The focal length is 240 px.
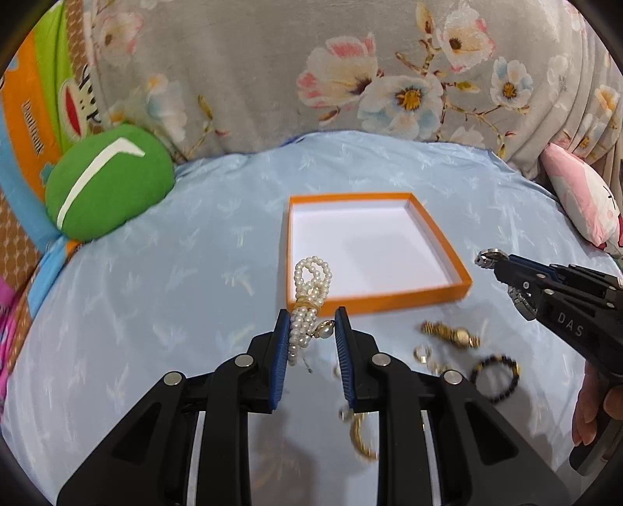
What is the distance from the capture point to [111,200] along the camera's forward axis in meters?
0.38

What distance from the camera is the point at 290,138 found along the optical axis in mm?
544

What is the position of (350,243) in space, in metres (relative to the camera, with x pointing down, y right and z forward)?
(-0.012, 0.054, 0.329)

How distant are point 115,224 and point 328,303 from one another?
485 mm

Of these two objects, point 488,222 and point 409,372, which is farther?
point 488,222

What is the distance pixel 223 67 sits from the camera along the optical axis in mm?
373

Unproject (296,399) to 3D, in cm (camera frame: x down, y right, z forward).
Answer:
(12.6, -1.3, 17.9)

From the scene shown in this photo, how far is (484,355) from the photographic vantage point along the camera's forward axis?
188mm

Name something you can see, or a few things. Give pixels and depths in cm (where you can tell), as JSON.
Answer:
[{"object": "green cushion", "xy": [105, 183]}, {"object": "pink pillow", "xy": [584, 202]}, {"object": "gold watch", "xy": [452, 335], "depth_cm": 20.8}, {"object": "dark bead bracelet", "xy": [497, 378]}, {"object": "floral quilt", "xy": [312, 58], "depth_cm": 38.0}, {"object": "empty orange box", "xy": [428, 296], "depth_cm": 23.0}]

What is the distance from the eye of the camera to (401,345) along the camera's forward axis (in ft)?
0.70

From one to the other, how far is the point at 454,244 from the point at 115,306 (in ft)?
1.66

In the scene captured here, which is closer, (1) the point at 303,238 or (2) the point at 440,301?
(2) the point at 440,301

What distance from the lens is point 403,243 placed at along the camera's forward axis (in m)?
0.33

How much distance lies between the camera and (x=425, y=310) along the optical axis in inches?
9.48

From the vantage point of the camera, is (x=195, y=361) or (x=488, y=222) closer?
(x=195, y=361)

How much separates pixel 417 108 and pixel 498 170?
321mm

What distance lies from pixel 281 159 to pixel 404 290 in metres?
0.39

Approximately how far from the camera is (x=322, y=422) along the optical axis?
16.2 cm
